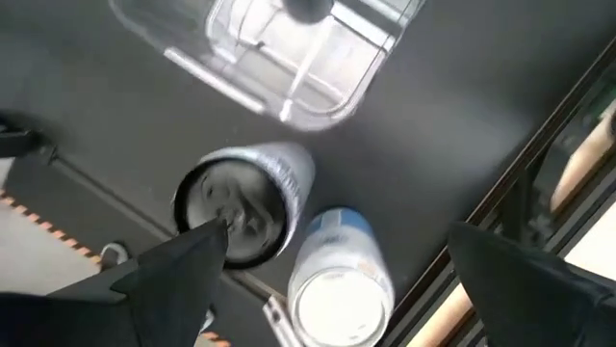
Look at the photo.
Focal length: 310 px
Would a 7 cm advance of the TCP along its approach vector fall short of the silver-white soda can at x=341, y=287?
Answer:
No.
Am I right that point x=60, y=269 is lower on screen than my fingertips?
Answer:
Yes.
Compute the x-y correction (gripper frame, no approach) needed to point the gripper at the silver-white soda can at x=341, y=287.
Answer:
0.8 cm to the right, then 6.9 cm down.
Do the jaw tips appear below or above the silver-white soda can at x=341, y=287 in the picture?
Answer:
Above.
